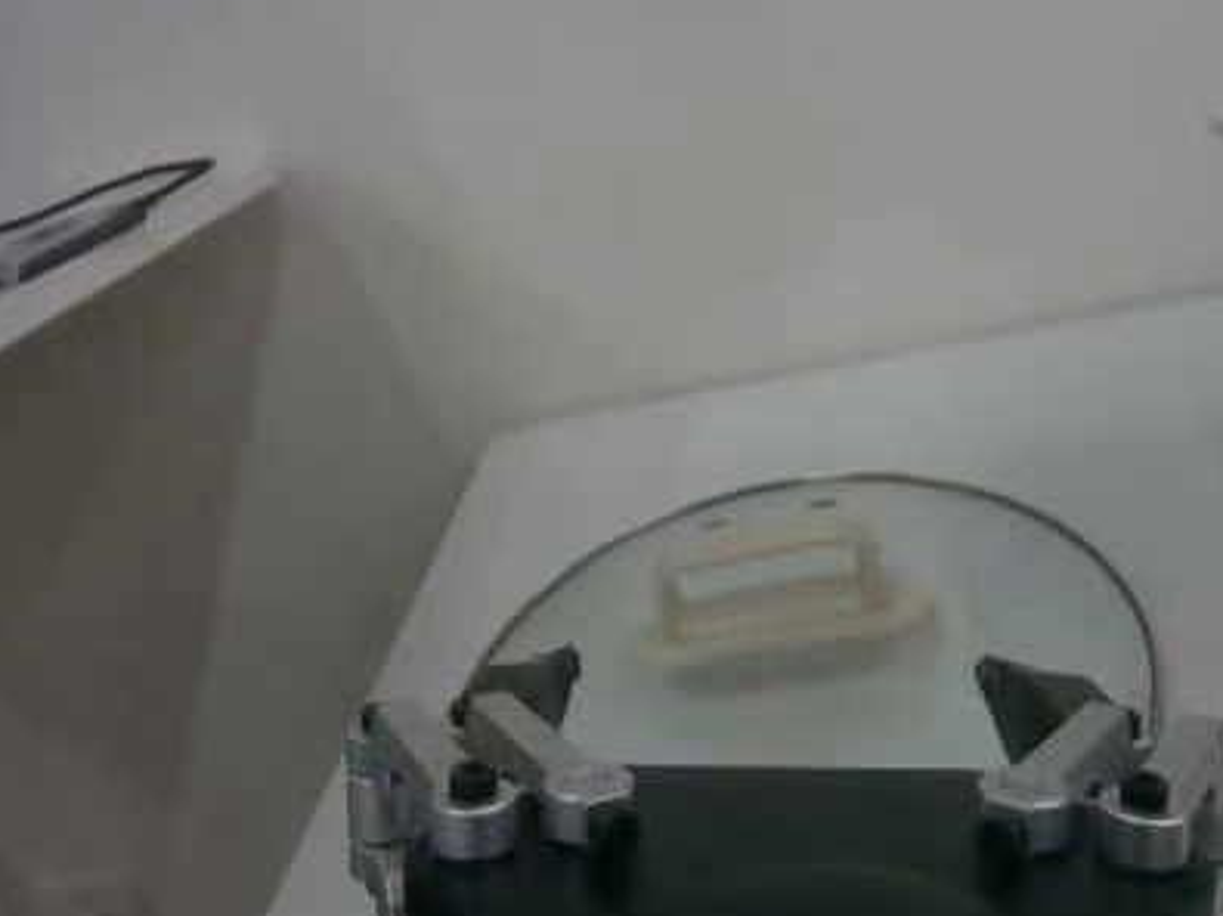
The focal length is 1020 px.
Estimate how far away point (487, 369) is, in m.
0.656
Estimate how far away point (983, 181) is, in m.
0.601
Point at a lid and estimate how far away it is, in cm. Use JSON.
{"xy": [781, 626], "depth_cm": 38.1}
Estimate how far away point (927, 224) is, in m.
0.613
